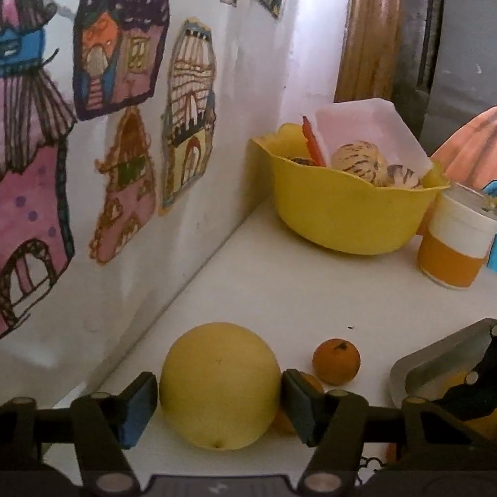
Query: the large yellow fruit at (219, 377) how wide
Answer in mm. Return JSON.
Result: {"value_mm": 51}
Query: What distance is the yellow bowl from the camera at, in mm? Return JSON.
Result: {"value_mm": 298}
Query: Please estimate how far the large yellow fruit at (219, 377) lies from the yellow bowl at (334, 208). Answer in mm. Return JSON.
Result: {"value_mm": 220}
